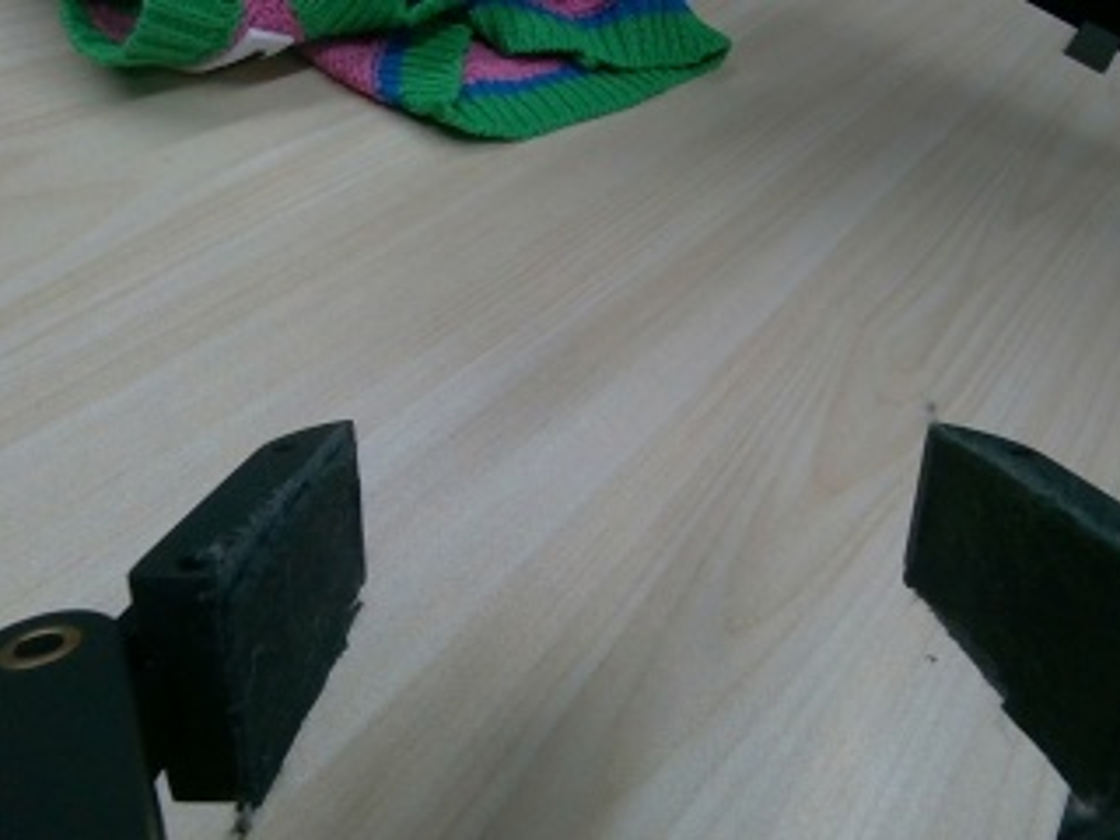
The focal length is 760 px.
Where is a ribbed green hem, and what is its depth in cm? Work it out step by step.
Position in the image: (180, 33)
Opposite edges: (68, 33), (232, 33)
Size in the image = 232 - 68 = 164 px
Real size: about 4.2 cm
Distance from the camera = focal length * real size / size in the image = 760 * 4.2 / 164 = 19.5 cm
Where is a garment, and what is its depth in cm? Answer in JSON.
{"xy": [505, 68], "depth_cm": 23.6}
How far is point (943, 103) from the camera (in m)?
0.30
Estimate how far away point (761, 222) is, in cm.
22.7
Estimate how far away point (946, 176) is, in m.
0.27
